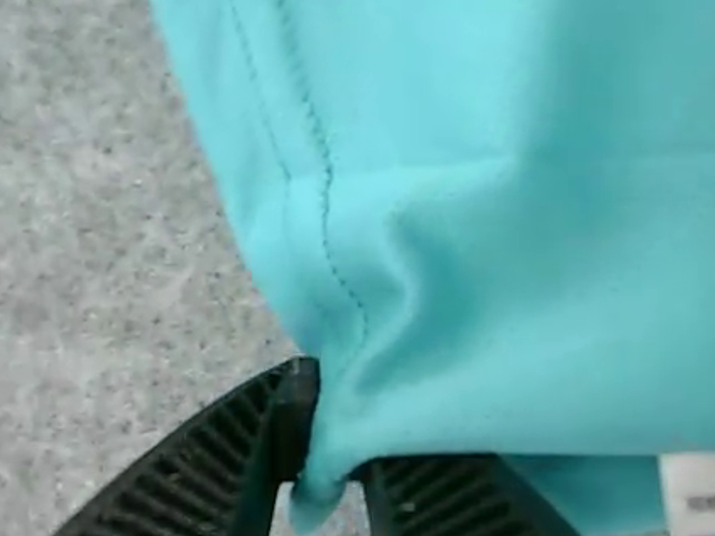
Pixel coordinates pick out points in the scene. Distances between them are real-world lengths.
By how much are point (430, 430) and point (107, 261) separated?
64 mm

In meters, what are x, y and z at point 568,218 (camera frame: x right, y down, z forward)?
(0.030, -0.007, 0.108)

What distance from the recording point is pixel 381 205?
0.110m

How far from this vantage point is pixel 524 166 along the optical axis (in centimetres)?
10.7

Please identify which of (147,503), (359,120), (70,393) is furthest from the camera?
(70,393)

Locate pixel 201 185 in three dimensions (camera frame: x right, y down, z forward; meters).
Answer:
(-0.026, -0.014, 0.127)

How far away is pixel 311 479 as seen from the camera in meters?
0.116

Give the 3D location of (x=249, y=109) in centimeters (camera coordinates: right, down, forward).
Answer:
(-1.6, -2.4, 11.6)

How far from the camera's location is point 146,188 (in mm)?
128

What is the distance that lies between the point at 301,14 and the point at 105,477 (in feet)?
0.294

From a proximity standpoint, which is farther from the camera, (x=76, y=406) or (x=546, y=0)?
(x=76, y=406)

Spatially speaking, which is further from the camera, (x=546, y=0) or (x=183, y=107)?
(x=183, y=107)

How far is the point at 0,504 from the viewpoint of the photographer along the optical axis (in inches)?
5.80

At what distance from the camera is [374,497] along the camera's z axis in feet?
0.337

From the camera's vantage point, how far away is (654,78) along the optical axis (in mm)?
105

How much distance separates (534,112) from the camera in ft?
0.348

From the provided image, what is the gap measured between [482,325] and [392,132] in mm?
31

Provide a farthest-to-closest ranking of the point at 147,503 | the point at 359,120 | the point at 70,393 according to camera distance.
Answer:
1. the point at 70,393
2. the point at 359,120
3. the point at 147,503

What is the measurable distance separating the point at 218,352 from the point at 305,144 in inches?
1.61

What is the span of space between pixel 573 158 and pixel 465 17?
0.081 ft

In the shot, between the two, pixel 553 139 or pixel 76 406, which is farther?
pixel 76 406

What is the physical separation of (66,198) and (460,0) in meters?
0.073

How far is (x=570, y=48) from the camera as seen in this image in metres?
0.104
